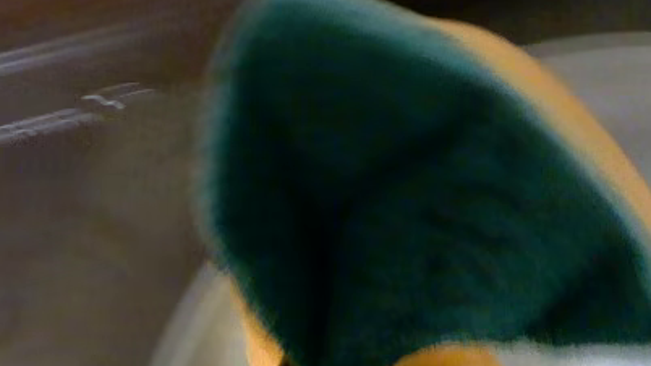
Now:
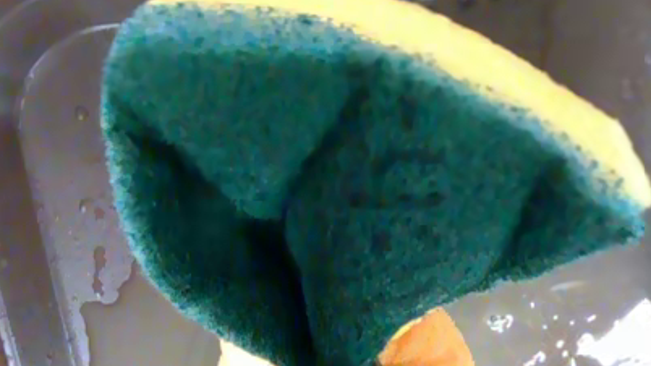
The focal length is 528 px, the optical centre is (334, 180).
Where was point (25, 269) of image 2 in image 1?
out of view
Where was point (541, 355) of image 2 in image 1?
out of view
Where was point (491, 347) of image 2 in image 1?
out of view
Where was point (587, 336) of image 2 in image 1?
out of view
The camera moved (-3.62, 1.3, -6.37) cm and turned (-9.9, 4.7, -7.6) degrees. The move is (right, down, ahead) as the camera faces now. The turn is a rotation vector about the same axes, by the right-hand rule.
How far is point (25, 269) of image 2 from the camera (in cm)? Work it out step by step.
Same point in image 1: out of view, so can't triangulate
Estimated depth ≈ 17.9 cm
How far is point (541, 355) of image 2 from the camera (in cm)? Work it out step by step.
Same point in image 1: out of view, so can't triangulate
Estimated depth ≈ 20.8 cm
